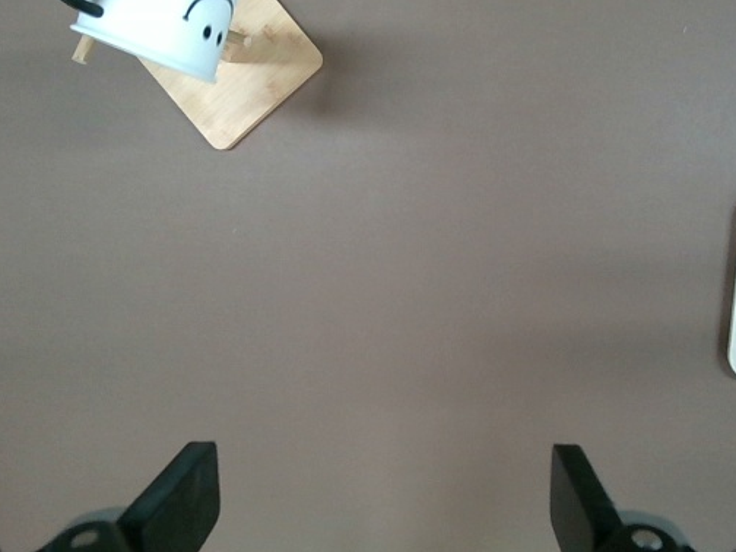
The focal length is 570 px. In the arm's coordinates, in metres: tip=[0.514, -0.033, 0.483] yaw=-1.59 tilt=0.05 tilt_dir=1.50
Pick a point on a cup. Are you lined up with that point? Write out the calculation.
Cup: at (164, 12)
Going straight down, the gripper lands at: (434, 277)
Gap right in the picture ≈ -0.157 m
Gap up in the picture ≈ 0.203 m
Picture right, in the arm's axes = (cos(yaw), sin(yaw)) = (cos(-1.59), sin(-1.59)) = (-0.019, -1.000)
Picture up, in the arm's axes = (-sin(yaw), cos(yaw)) = (1.000, -0.019)
Move = gap right × picture right + gap up × picture up = -0.157 × (-0.019, -1.000) + 0.203 × (1.000, -0.019) = (0.206, 0.153) m
New position = tip + move = (0.514, -0.033) + (0.206, 0.153) = (0.720, 0.120) m
Length of the move = √(0.206² + 0.153²) = 0.257 m
Lined up (within 0.02 m)? 0.257 ≥ 0.02, so no
